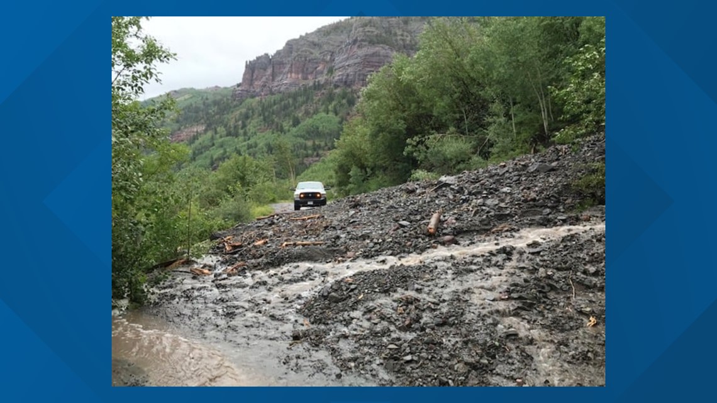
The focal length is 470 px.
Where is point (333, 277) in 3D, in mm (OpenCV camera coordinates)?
(-508, 1557, 9680)

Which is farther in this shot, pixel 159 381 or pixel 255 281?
pixel 255 281

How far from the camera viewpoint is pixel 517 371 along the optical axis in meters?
5.67

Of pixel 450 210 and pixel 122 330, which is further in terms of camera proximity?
pixel 450 210

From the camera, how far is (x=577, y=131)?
11414 millimetres

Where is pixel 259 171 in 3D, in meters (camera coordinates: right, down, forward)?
(-9.54, -2.85, 45.56)

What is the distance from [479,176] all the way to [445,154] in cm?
738

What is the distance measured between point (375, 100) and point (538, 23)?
12960 millimetres

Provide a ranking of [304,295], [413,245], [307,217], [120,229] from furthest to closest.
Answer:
1. [307,217]
2. [413,245]
3. [304,295]
4. [120,229]

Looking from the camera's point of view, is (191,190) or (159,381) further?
(191,190)

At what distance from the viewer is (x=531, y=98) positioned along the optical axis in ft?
73.9

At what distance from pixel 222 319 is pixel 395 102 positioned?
81.6 feet

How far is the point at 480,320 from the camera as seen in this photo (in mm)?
6906

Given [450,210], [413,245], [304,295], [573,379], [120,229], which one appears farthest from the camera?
[450,210]

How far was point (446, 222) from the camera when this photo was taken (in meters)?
12.3

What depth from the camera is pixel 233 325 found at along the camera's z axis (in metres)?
7.60

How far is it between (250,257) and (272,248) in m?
0.67

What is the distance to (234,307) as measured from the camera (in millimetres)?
8445

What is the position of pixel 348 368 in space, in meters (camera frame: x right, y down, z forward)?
(-0.13, 2.09, 5.92)

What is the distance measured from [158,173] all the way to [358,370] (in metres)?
8.75

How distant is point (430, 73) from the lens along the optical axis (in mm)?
27344

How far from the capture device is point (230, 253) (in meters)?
12.8

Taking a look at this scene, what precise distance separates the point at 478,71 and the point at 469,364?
22.8m
